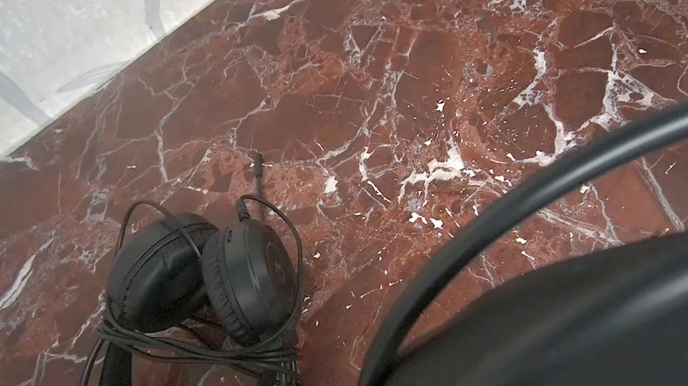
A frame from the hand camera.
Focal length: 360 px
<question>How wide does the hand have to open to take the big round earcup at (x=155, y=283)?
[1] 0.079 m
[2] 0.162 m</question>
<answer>1</answer>
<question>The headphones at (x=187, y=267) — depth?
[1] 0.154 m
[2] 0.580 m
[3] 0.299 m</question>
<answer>3</answer>
